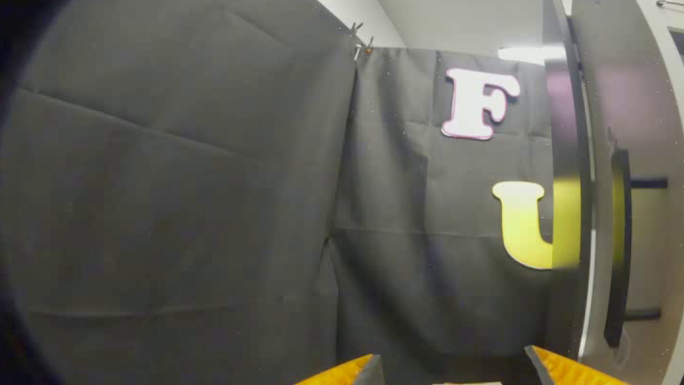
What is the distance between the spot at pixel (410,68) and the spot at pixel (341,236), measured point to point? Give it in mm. 784 millimetres
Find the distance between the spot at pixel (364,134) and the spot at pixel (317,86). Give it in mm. 253 millimetres
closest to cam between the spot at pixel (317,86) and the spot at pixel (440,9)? the spot at pixel (317,86)
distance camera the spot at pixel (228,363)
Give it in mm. 616 millimetres
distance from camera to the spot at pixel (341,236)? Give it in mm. 959 millimetres
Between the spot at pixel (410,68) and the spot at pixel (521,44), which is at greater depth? the spot at pixel (521,44)
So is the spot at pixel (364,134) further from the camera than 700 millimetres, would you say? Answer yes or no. yes
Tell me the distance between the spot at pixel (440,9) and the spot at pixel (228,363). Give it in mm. 3112 millimetres
